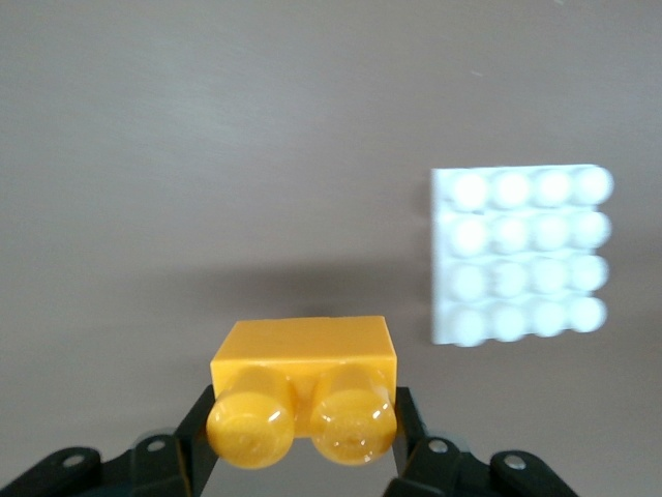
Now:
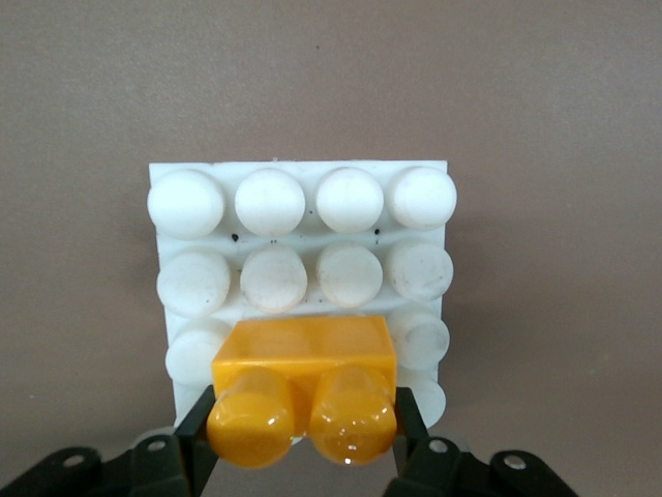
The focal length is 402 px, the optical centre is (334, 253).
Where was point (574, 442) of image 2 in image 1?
out of view
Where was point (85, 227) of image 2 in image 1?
[395, 207]
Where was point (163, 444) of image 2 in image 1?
on the gripper
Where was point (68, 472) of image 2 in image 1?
on the gripper
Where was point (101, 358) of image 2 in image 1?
[394, 291]
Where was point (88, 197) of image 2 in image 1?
[398, 189]
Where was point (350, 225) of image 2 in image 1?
[554, 201]
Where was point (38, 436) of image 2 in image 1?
hidden
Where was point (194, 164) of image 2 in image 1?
[460, 168]
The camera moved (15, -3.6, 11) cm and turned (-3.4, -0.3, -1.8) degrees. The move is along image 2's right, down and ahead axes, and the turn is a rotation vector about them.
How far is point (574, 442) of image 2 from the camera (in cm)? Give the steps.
In image 1: out of view, so can't triangulate
Depth by eye ~ 23.4 cm
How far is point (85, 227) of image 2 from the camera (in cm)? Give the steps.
In image 1: (395, 207)
Lens distortion: small
Corrected for the turn = (395, 207) rotated by (3.4, 0.3, 1.8) degrees = (399, 185)
Disparity in x = 399 - 85 = 314 px
Pixels from centre = 399 - 334 = 65 px
Depth = (focal length * move right - pixels from centre * move ahead) / disparity = (402 * 15 - 65 * 11) / 314 = (6030 - 715) / 314 = 5315 / 314 = 16.9 cm
